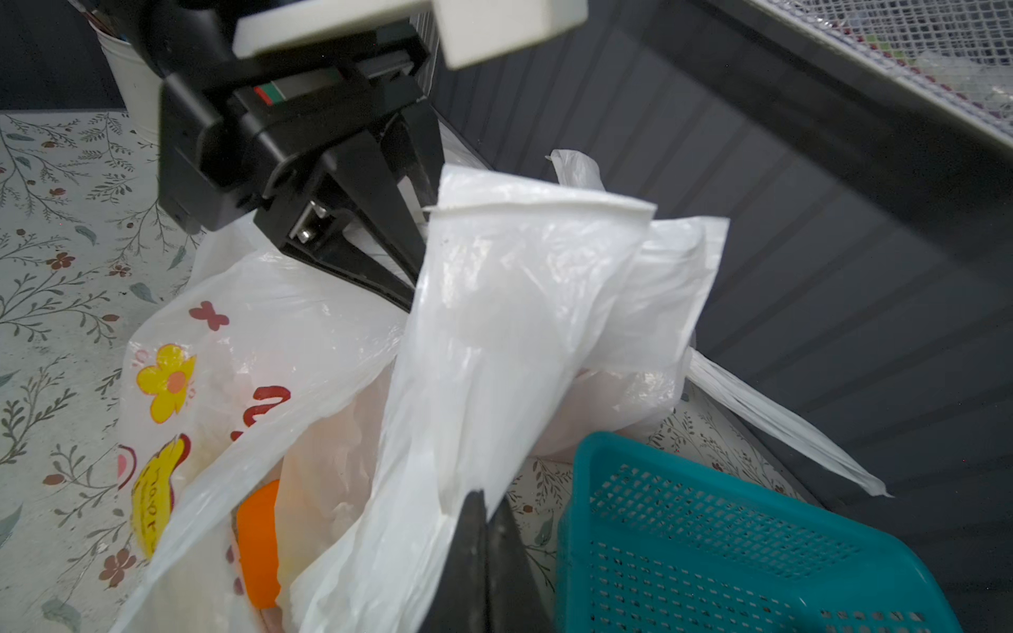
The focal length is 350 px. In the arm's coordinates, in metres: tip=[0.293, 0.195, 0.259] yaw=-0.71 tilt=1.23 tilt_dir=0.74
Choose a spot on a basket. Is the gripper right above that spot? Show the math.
Basket: pixel (687, 550)
Going straight down, the gripper lands at: (493, 513)
Error right in the image ≈ 0.285 m
Error up in the image ≈ 0.052 m (measured parallel to the ground, though from here the point appears below the landing spot)
Image right, in the arm's axes = (cos(yaw), sin(yaw)) = (cos(-0.71), sin(-0.71)) = (0.758, -0.652)
Image up, in the arm's axes = (-sin(yaw), cos(yaw)) = (0.652, 0.758)
Move = error right · image right + error up · image up = 0.285 · (0.758, -0.652) + 0.052 · (0.652, 0.758) = (0.250, -0.146) m
New position = tip + move = (0.293, 0.195) + (0.250, -0.146) = (0.543, 0.049) m
Length of the move = √(0.250² + (-0.146)²) = 0.290 m
Lined up (within 0.02 m)? 0.290 ≥ 0.02, so no
